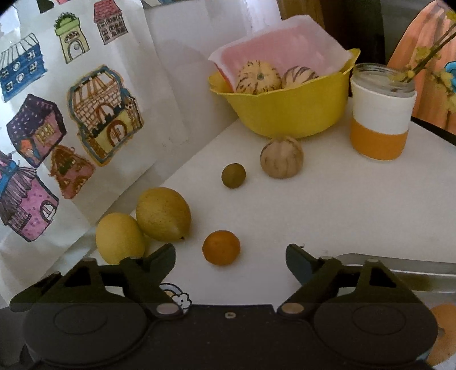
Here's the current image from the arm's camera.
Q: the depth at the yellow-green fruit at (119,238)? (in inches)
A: About 7.2 inches
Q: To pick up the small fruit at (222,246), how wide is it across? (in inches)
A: About 1.3 inches
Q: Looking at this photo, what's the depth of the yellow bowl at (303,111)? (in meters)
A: About 0.216 meters
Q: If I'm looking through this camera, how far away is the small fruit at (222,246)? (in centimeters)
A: About 17.7 centimeters
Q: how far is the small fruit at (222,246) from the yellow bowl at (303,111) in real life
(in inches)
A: About 6.6 inches
